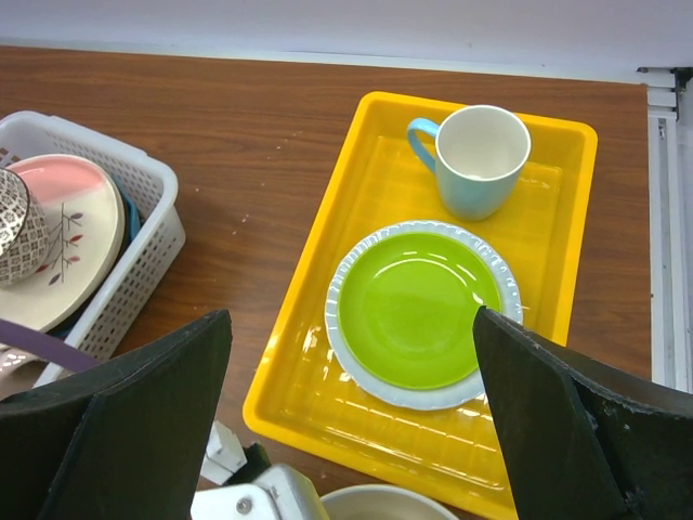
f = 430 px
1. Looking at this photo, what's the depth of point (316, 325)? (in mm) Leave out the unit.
438
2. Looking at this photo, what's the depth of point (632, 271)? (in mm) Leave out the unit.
423
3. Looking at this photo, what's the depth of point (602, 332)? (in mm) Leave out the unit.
406
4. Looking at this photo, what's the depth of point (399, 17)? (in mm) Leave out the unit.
536
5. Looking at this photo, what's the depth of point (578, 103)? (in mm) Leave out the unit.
504
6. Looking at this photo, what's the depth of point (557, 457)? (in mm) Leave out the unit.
88
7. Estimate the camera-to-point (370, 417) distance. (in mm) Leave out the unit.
404
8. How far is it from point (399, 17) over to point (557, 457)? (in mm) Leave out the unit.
572
